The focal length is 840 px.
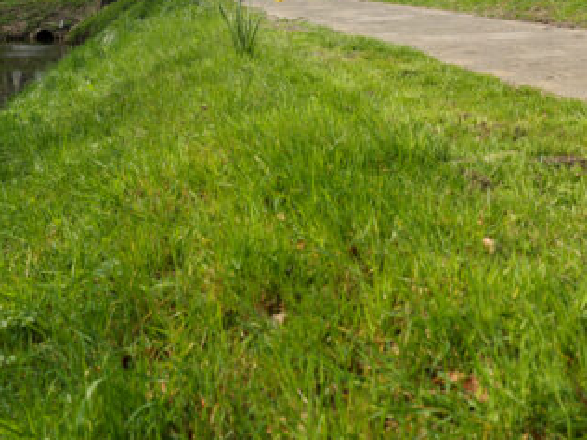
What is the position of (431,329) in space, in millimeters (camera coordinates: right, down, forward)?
(360, 279, 2229)

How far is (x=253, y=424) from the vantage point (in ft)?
6.82

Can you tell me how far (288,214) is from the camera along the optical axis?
3.19m

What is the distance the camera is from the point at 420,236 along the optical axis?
9.05 feet

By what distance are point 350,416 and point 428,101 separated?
3.28 metres

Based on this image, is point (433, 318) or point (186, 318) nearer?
point (433, 318)

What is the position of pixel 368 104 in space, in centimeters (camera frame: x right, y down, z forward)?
(42, -65, 463)

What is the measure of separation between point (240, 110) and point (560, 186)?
7.55ft

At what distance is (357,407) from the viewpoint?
78.0 inches

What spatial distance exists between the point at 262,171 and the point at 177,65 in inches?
190

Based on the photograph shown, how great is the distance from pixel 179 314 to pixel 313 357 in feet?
2.02

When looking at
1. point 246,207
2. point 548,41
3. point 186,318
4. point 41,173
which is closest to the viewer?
point 186,318

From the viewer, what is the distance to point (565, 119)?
14.0 ft

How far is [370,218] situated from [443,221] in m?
0.26

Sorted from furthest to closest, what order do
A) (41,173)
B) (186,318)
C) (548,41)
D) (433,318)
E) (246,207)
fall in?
(548,41), (41,173), (246,207), (186,318), (433,318)

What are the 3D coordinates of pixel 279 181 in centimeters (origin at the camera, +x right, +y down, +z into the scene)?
(-6, -17, 348)

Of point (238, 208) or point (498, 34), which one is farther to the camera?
point (498, 34)

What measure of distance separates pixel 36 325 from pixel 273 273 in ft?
2.80

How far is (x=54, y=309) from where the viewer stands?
9.77ft

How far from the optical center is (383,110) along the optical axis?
4.53m

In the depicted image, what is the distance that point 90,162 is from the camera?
16.9 ft

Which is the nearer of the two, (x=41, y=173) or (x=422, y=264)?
(x=422, y=264)

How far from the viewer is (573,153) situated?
12.2 feet
